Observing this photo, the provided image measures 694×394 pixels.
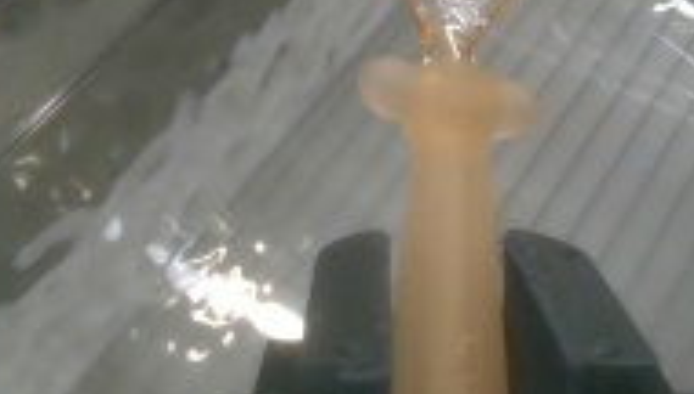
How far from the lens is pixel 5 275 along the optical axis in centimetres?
17.1

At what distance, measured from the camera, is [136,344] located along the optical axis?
8.33 inches

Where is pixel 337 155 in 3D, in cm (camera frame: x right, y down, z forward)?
(-0.2, -1.2, 23.7)

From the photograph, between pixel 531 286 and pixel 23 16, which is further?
pixel 23 16

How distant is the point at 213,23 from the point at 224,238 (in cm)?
6.2

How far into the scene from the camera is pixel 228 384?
203 mm

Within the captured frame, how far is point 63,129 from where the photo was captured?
168 mm

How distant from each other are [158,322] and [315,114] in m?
0.078

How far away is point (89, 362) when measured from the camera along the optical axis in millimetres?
209

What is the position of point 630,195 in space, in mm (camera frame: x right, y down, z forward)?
(80, 0, 222)

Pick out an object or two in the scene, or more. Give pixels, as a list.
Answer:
- clear spoon [443, 224]

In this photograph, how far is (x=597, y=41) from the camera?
9.88 inches

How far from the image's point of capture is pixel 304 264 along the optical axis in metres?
0.220

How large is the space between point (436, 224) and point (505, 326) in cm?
1.4

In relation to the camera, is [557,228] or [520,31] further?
[520,31]

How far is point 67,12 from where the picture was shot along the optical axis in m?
0.194

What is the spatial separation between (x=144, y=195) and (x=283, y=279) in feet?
0.144

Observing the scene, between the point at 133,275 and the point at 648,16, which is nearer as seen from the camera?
the point at 133,275
